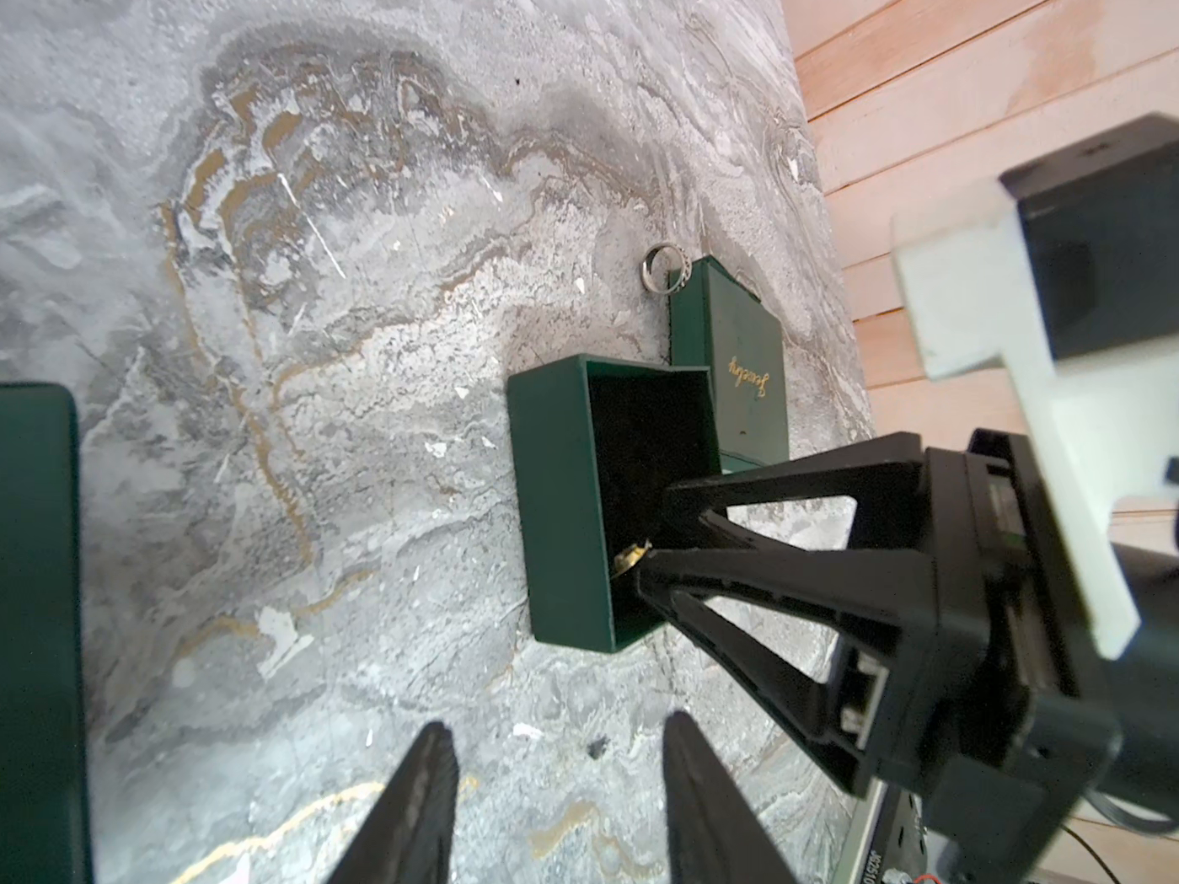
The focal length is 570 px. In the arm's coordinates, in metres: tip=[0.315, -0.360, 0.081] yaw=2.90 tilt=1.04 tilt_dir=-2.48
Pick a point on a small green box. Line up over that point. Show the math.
Small green box: pixel (722, 329)
Where the gripper would land: (366, 695)
Error right in the picture ≈ 0.151 m
Error up in the picture ≈ 0.132 m
Picture right, in the arm's axes = (cos(yaw), sin(yaw)) = (cos(2.90), sin(2.90)) = (-0.971, 0.239)
Picture up, in the arm's axes = (-sin(yaw), cos(yaw)) = (-0.239, -0.971)
Move = error right × picture right + error up × picture up = 0.151 × (-0.971, 0.239) + 0.132 × (-0.239, -0.971) = (-0.178, -0.092) m
Target = tip + move = (0.315, -0.360) + (-0.178, -0.092) = (0.137, -0.452) m
Length of the move = √((-0.178)² + (-0.092)²) = 0.200 m
Already lined up (within 0.02 m)? 0.200 ≥ 0.02, so no
